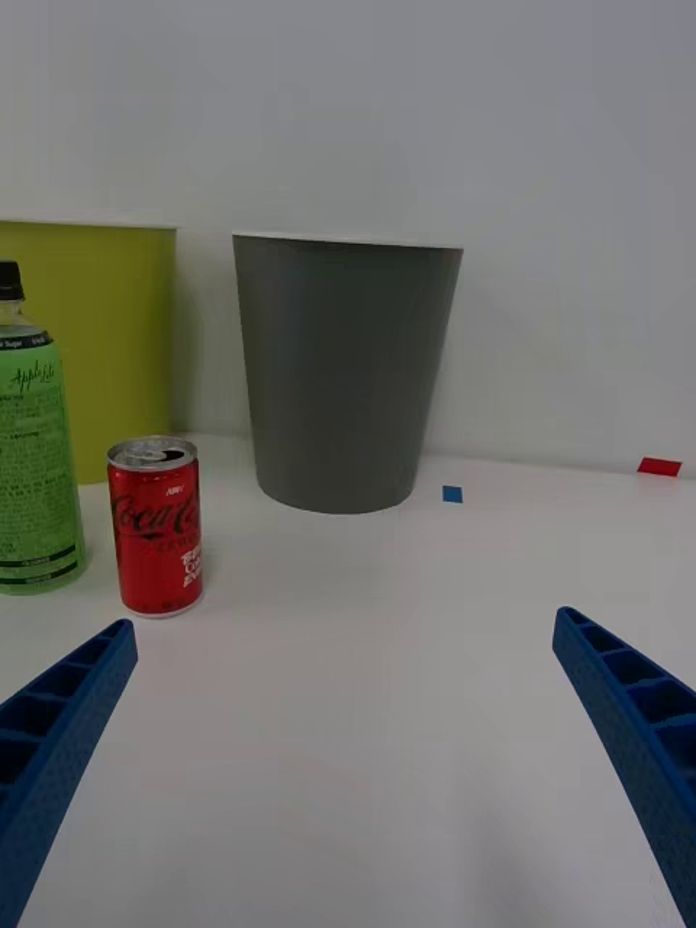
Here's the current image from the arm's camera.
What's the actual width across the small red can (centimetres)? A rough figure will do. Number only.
5
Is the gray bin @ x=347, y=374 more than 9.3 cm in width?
Yes.
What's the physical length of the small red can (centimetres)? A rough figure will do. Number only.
11
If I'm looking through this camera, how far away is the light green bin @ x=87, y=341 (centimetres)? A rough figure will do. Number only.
48
